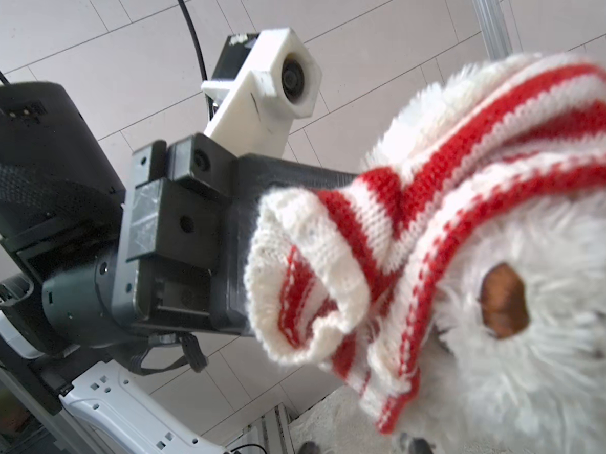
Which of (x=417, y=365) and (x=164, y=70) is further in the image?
(x=164, y=70)

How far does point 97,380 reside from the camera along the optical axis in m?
0.417

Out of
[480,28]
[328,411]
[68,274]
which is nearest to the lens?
[68,274]

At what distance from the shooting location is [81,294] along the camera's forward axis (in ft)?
0.617

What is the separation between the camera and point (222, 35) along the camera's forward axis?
0.656m

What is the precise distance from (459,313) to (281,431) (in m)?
0.634

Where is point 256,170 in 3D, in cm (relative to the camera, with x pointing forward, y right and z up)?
(14.8, -1.7, 2.0)

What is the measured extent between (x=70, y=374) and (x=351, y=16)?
2.247 feet

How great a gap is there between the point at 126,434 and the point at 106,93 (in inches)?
19.27

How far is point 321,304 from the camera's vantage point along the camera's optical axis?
9.9 cm

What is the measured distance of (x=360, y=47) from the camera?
2.263 feet

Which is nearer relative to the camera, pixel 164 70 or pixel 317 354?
pixel 317 354

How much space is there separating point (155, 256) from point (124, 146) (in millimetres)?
575

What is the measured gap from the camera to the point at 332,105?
2.255 ft

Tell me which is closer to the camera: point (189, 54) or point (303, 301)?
point (303, 301)

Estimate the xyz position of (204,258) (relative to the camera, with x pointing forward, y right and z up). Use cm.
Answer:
(13.9, -3.6, -1.2)

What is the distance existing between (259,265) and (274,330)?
0.060ft

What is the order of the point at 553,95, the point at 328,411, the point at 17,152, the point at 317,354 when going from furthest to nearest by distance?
the point at 328,411 > the point at 17,152 > the point at 317,354 > the point at 553,95

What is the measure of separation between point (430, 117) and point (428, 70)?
0.707m

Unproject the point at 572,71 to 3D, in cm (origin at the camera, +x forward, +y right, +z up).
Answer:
(7.4, 6.3, 3.4)

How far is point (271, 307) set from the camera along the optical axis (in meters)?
0.102

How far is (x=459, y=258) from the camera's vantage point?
0.072 m

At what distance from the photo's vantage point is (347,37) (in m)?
0.686
